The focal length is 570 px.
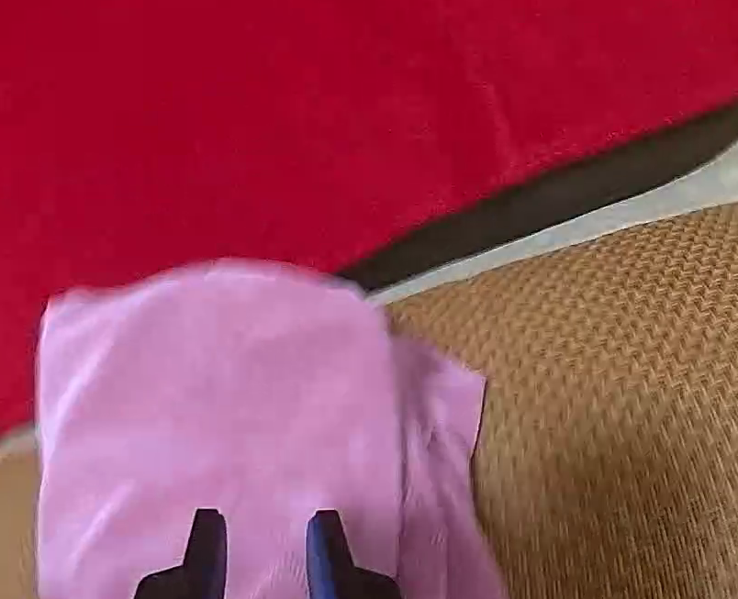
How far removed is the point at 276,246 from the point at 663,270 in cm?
26.6

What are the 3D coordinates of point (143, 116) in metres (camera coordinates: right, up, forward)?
(-0.175, 0.153, 0.418)

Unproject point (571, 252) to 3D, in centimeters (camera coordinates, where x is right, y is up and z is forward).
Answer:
(12.0, 3.0, 32.0)

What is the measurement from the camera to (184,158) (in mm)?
417

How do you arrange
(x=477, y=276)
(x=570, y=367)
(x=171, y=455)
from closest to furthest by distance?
(x=171, y=455), (x=570, y=367), (x=477, y=276)

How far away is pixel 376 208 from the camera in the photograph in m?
0.394

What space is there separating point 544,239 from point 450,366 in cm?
12.2

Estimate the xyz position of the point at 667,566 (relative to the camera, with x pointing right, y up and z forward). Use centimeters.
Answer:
(11.2, -8.8, 16.6)

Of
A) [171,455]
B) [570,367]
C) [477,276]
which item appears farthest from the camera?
[477,276]

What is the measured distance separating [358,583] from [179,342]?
0.161m

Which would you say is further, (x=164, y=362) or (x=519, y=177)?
(x=519, y=177)

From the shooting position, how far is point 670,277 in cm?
26.9

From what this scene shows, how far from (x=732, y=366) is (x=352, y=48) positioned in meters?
0.307

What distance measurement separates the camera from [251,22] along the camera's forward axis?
1.266ft

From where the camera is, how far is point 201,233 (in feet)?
1.395

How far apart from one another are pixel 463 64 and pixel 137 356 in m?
0.281

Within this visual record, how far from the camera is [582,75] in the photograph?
340mm

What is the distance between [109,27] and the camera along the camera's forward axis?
40.9 cm

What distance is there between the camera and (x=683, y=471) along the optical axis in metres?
0.190

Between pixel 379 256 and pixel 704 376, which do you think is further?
pixel 379 256

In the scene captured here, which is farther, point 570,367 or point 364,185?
point 364,185

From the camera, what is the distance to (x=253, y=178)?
40.8 centimetres

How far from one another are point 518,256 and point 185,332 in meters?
0.211
